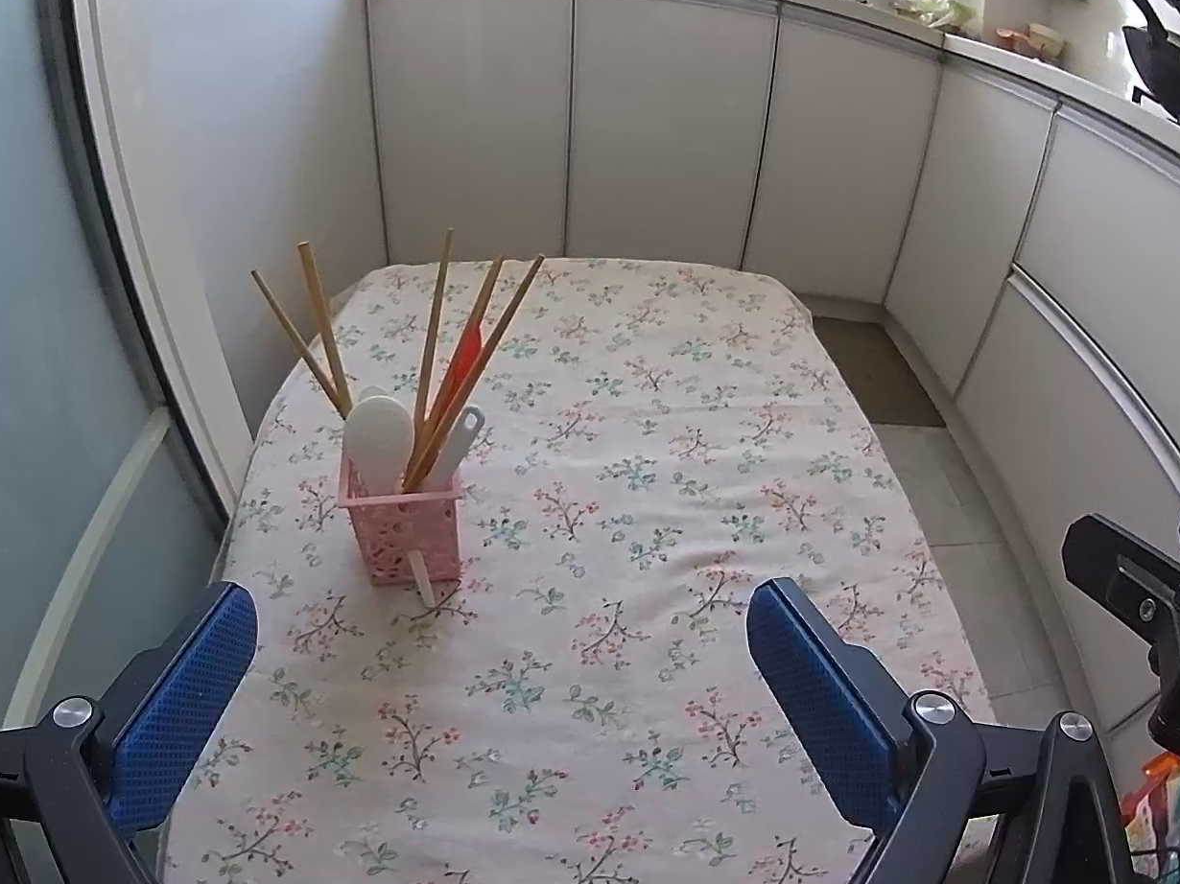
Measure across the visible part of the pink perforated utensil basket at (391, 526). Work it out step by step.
Physical size ~ 6.9 cm
Edges: (350, 520), (455, 516)
Apparent size = sqrt((455 - 350)**2 + (520 - 516)**2) = 105 px
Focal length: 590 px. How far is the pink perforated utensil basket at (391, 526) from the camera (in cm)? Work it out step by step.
Distance = focal length * physical size / apparent size = 590 * 6.9 / 105 = 38.8 cm
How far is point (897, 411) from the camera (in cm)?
107.0
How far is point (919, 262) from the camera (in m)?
1.070
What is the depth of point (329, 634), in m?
0.390
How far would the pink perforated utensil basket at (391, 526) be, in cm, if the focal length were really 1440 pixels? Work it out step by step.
Distance = focal length * physical size / apparent size = 1440 * 6.9 / 105 = 94.6 cm
